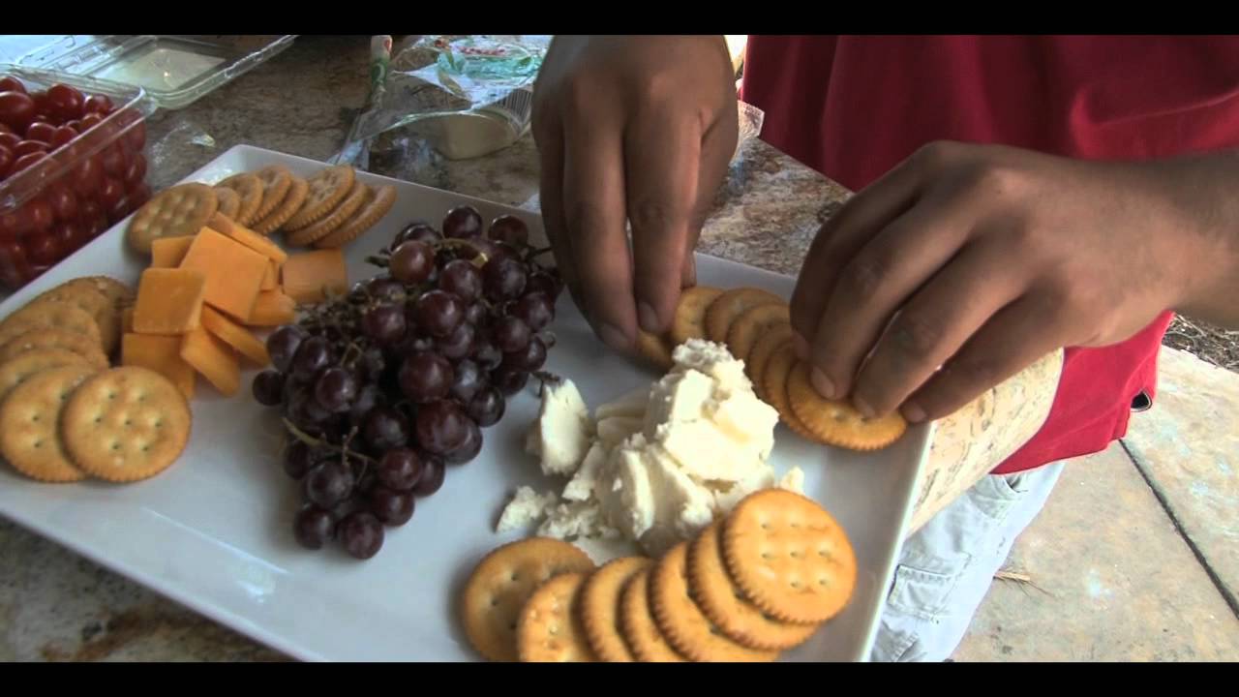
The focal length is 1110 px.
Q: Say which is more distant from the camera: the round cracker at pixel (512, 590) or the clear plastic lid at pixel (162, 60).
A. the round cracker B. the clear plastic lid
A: B.
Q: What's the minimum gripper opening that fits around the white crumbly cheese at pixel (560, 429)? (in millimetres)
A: 23 millimetres
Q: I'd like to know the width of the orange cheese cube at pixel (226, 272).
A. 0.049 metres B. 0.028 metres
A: B.
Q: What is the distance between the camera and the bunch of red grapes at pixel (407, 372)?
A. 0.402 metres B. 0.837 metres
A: A.
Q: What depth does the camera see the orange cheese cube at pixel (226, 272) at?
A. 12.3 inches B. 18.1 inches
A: B.
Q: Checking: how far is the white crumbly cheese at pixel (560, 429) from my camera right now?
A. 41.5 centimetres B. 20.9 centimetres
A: A.
